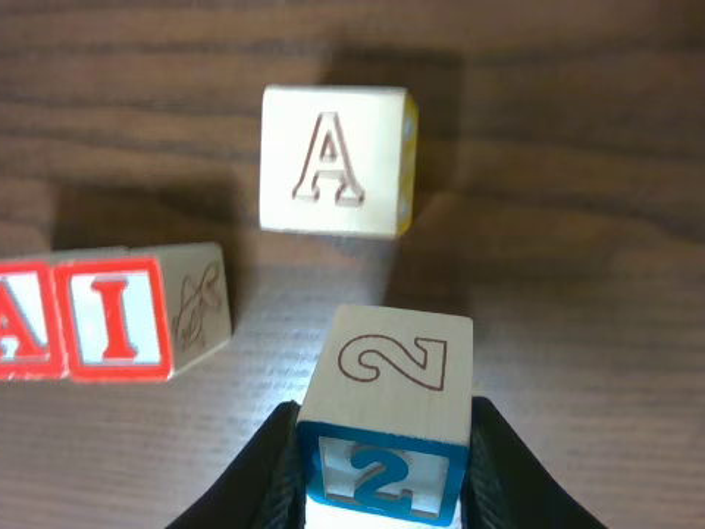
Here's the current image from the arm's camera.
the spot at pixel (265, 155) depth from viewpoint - 10.2 cm
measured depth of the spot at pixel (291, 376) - 14.0 cm
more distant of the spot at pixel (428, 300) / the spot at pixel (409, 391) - the spot at pixel (428, 300)
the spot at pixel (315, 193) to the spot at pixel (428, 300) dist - 4.6 cm
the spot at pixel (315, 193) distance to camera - 10.1 cm
